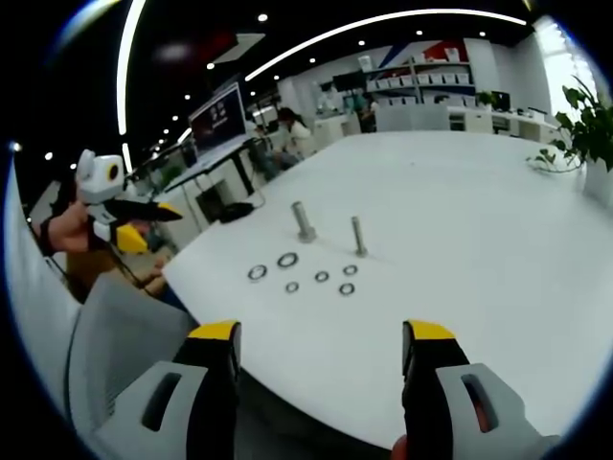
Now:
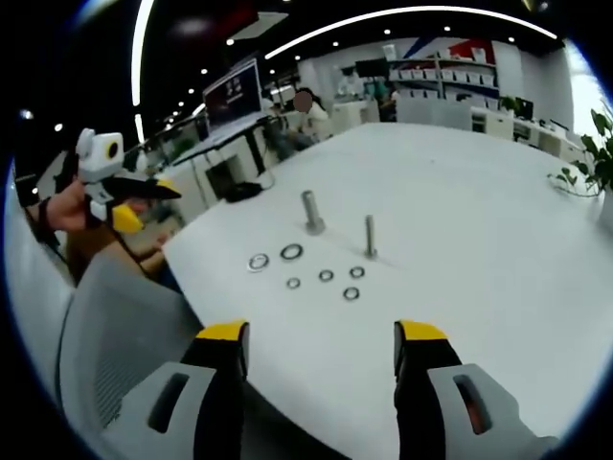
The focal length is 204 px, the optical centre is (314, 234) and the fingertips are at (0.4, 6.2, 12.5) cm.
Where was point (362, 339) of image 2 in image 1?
[361, 330]
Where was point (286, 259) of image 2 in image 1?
[283, 266]
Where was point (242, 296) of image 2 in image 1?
[245, 304]
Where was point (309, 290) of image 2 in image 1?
[307, 292]
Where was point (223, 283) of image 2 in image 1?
[225, 295]
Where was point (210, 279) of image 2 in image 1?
[212, 293]
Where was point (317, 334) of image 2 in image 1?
[318, 330]
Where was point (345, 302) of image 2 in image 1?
[341, 298]
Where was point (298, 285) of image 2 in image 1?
[296, 288]
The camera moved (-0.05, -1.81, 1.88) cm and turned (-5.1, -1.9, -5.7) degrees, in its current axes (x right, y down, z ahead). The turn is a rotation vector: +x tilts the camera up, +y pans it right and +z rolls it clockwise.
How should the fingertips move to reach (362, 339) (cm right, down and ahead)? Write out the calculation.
Same point in image 1: (361, 330)
Lens distortion: too large to triangulate
Depth by eye ≈ 17.6 cm
Right of the camera ≈ 4.7 cm
Down from the camera ≈ 10.3 cm
From the fingertips = (right, down, depth) − fingertips = (4.7, 10.3, 17.6) − (0.4, 6.2, 12.5) = (4.3, 4.1, 5.1) cm
Is that point where the fingertips would close? no
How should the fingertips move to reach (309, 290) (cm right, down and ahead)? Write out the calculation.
Same point in image 1: (307, 292)
Lens distortion: small
Without the rotation = (307, 292) rotated by (5.1, 1.9, 5.7) degrees = (309, 272)
Parallax in y = 272 − 290 = -18 px
Pixels from centre = 272 − 234 = 38 px
Depth = (focal length × move down − pixels from centre × move ahead) ÷ parallax = (204 × (-1.81) − 38 × 1.88) ÷ (-18) = (-369.24 − 71.44) ÷ (-18) = -440.68 ÷ (-18) = 24.5 cm
Right of the camera ≈ -0.5 cm
Down from the camera ≈ 7.0 cm
From the fingertips = (right, down, depth) − fingertips = (-0.5, 7.0, 24.5) − (0.4, 6.2, 12.5) = (-0.9, 0.8, 12.0) cm
Is that point where the fingertips would close? no
